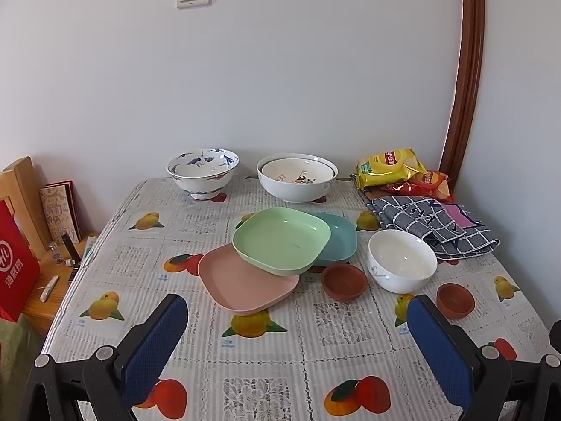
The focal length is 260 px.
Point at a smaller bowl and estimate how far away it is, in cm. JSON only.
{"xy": [343, 282], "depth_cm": 40.1}
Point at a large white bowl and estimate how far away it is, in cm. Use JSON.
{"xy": [303, 191], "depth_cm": 56.5}
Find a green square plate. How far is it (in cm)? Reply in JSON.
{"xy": [281, 241], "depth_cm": 44.3}
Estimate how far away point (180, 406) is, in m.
0.227
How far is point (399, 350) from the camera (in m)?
0.313
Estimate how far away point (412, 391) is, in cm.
26.1
